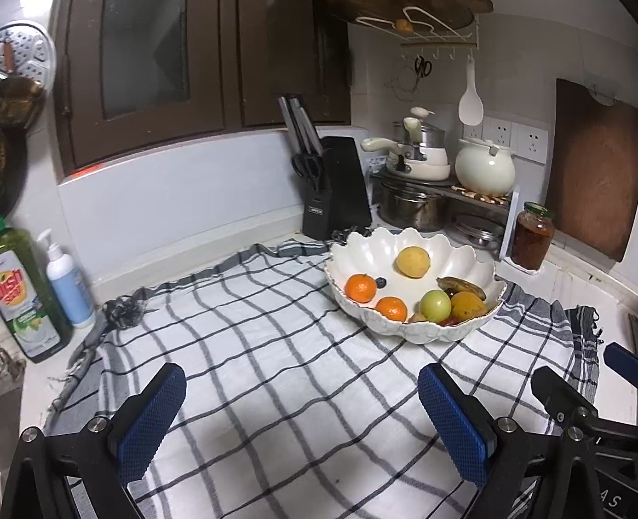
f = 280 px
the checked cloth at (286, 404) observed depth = 27.7cm
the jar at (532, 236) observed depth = 50.2cm
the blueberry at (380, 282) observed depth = 46.0cm
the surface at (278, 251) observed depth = 57.8cm
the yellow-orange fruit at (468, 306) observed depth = 34.7cm
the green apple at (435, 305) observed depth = 36.6cm
